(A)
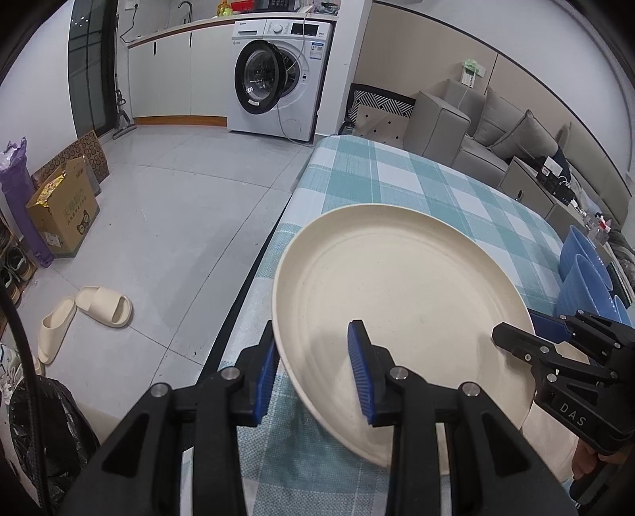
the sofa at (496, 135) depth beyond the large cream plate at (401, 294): 103.0 centimeters.
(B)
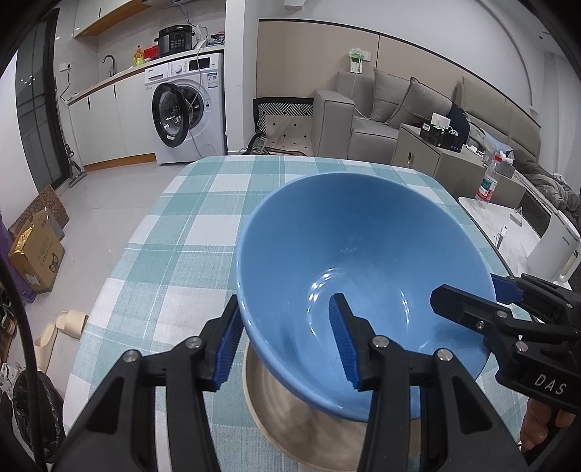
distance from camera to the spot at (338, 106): 107.5 centimeters.
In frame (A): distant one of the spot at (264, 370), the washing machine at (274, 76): The washing machine at (274, 76).
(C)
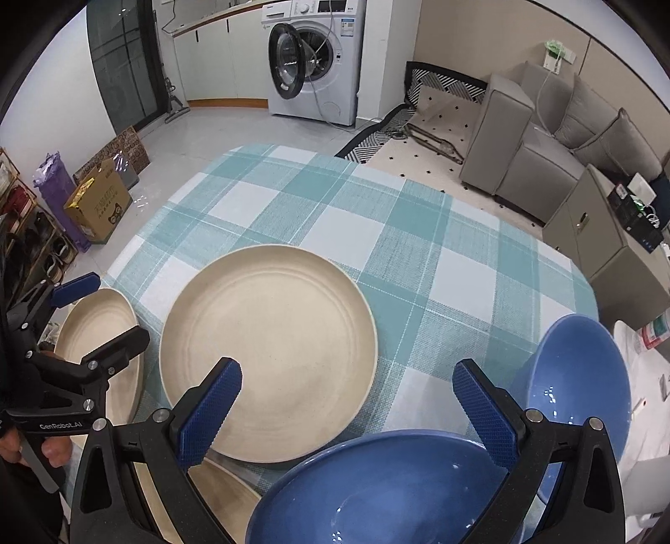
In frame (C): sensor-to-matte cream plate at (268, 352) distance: 22.1 centimeters.
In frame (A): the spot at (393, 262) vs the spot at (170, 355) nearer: The spot at (393, 262).
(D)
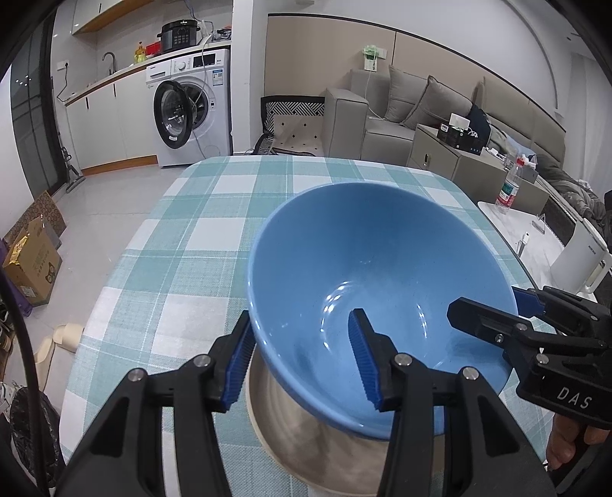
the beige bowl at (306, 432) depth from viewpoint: 14.1 centimeters.
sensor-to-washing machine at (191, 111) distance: 106.7 centimeters.
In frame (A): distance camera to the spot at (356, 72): 145.4 centimeters.
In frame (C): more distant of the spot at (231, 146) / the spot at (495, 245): The spot at (231, 146).
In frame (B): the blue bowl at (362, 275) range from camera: 18.6 centimeters.
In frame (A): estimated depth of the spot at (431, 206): 33.0 centimeters.
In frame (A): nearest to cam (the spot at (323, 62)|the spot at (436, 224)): The spot at (436, 224).
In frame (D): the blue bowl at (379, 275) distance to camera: 18.9 centimeters.
